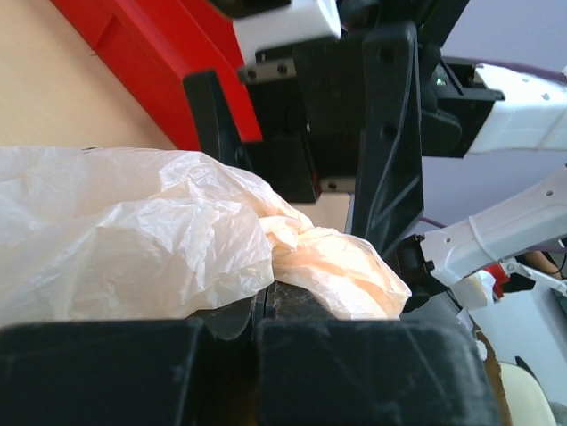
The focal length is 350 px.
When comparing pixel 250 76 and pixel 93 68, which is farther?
pixel 93 68

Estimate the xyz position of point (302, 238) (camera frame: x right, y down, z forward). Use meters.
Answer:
(0.006, 0.008, 0.110)

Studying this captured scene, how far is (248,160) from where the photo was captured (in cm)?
22.4

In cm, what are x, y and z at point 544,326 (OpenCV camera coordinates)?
(146.4, 63.6, 191.5)

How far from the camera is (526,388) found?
46.80 inches

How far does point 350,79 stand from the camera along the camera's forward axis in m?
0.176

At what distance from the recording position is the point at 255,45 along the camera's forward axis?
19.3cm

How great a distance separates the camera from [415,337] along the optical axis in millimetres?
33

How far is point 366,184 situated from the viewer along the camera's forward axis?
0.525ft

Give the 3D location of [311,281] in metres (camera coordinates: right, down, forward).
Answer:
(0.008, 0.019, 0.097)

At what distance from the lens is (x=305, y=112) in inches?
8.18

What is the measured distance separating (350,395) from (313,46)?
0.175 m

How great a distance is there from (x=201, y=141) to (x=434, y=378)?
19.2 centimetres

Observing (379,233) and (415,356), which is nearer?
(415,356)

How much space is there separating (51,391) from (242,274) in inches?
2.35

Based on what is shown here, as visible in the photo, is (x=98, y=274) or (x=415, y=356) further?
(x=98, y=274)

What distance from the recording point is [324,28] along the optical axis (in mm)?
170

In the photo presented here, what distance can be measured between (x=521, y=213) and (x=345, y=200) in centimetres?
37.3

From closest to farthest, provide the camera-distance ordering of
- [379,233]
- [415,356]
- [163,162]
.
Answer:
[415,356]
[163,162]
[379,233]

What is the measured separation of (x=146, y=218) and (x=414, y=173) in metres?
0.134

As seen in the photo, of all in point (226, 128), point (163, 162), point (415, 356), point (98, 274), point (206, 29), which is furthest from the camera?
point (206, 29)

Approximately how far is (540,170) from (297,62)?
26.69 inches

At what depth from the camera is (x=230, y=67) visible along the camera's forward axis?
0.613 m
